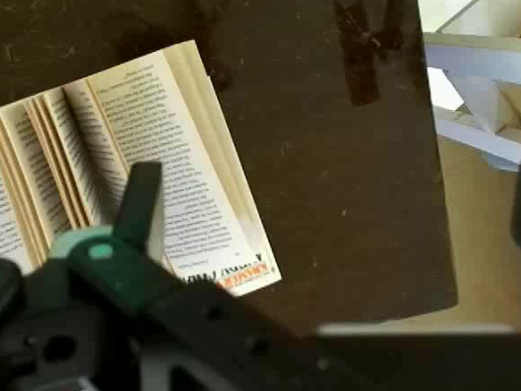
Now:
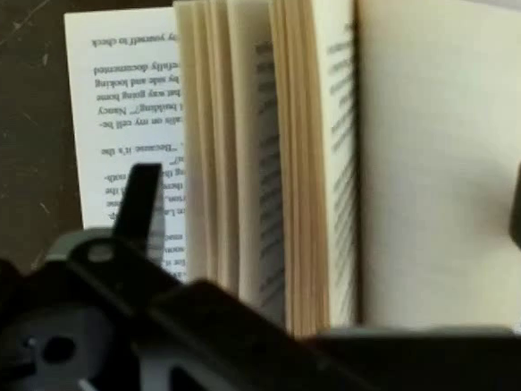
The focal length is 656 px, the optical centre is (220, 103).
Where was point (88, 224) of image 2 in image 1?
out of view
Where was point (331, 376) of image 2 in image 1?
on the gripper
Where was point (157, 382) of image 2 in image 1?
on the gripper
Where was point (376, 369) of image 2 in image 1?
on the gripper
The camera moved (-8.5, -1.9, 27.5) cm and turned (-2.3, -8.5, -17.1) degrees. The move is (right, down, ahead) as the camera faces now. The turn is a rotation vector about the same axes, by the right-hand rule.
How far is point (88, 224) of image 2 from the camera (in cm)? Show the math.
Match in image 1: out of view, so can't triangulate
Depth by eye: about 22.7 cm
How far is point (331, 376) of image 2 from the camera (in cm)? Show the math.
Match in image 1: it moves with the camera, so can't triangulate
Depth by eye: about 7.6 cm
